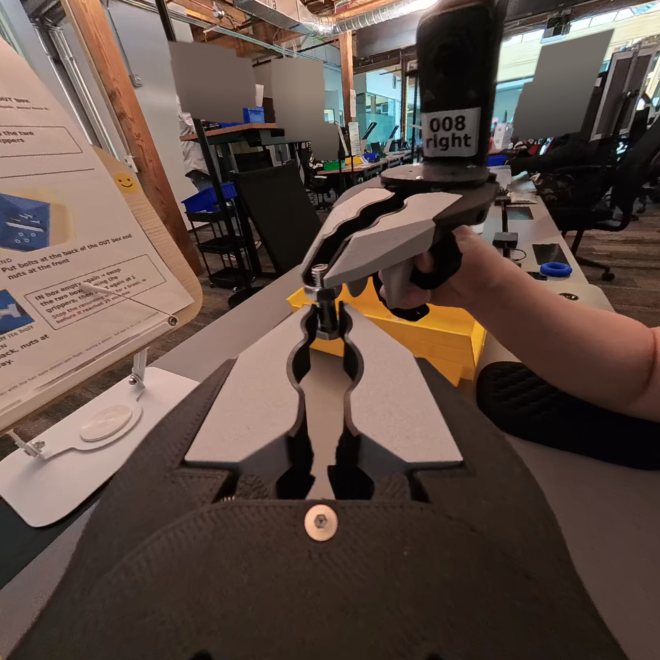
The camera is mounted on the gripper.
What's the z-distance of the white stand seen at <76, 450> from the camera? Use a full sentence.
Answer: The z-distance from the camera to the white stand seen at <76, 450> is 36.4 cm.
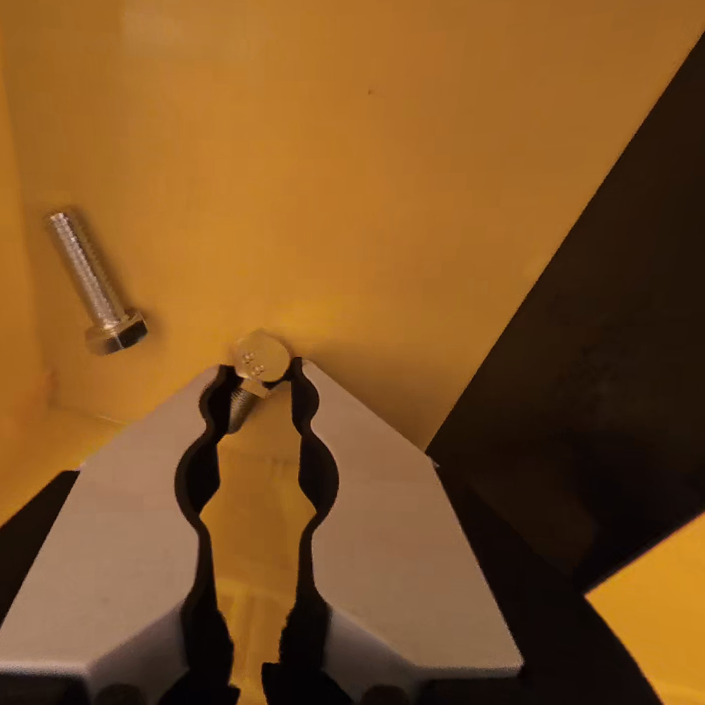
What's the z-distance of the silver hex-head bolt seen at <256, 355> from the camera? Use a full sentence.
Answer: The z-distance from the camera to the silver hex-head bolt seen at <256, 355> is 14.1 cm.
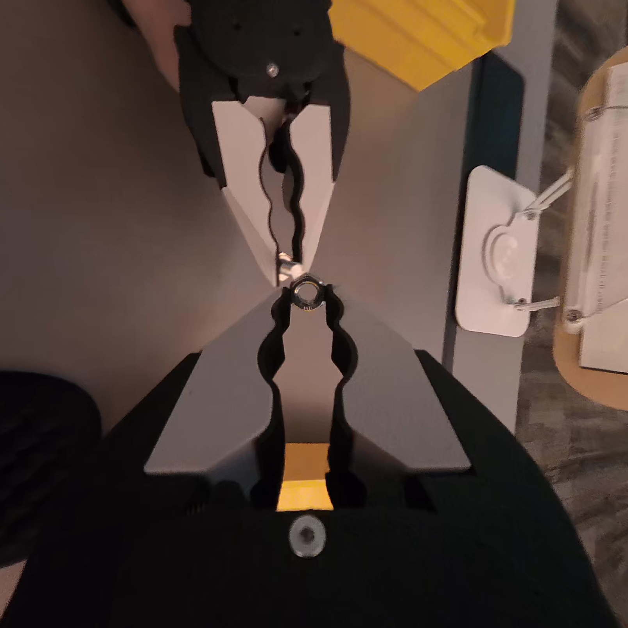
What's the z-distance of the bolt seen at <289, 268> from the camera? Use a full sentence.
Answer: The z-distance from the camera to the bolt seen at <289, 268> is 19.0 cm.
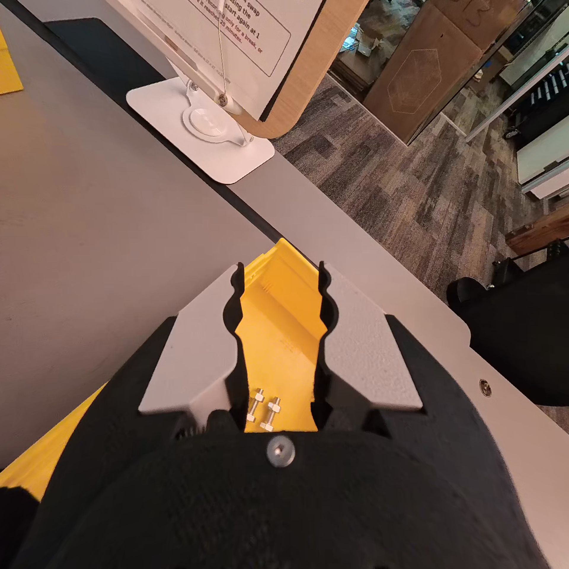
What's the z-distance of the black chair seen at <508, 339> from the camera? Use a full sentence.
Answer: The z-distance from the camera to the black chair seen at <508, 339> is 61.9 cm.
